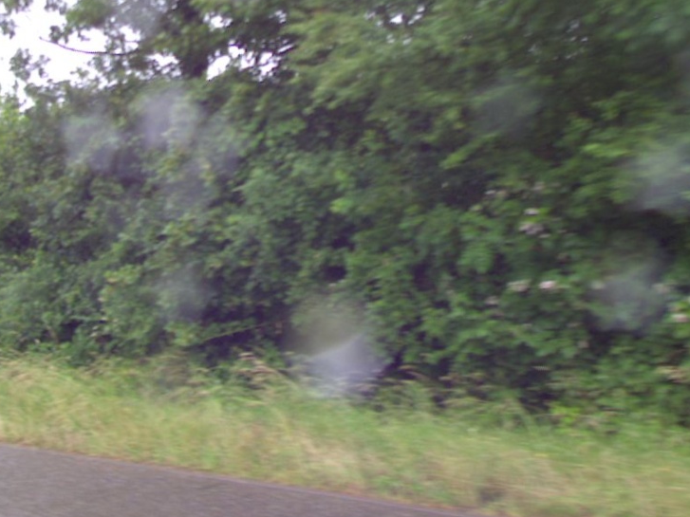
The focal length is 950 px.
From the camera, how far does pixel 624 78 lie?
860 cm

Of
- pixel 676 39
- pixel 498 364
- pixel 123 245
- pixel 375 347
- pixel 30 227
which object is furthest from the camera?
pixel 30 227

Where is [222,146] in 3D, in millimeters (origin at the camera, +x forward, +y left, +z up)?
(10229, 1339, 1185)

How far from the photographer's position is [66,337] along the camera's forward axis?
1233 cm

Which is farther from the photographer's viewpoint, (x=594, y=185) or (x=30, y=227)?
(x=30, y=227)

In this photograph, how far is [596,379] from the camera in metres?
8.59

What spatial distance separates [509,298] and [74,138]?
6149 mm

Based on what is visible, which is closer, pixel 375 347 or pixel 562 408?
pixel 562 408

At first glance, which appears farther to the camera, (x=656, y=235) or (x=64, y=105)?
(x=64, y=105)

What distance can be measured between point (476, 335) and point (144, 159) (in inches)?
229

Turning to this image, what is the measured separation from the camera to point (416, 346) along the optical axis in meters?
9.45

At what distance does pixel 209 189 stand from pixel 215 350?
1885 mm

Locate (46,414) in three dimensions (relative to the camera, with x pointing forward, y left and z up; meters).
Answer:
(8.88, 2.90, -1.48)

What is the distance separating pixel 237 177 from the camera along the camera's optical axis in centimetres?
1062

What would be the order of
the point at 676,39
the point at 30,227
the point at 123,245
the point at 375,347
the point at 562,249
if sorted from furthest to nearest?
the point at 30,227
the point at 123,245
the point at 375,347
the point at 562,249
the point at 676,39

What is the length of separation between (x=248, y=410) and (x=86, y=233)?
3982mm

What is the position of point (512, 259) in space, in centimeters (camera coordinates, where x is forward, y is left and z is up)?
(915, -150, -2)

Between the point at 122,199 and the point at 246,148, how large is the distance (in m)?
2.94

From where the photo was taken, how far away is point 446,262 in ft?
32.5

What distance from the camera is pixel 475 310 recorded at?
8.83 metres

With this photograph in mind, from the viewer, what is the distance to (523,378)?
919 centimetres

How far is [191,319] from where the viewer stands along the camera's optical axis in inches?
426

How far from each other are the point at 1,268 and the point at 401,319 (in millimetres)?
6826
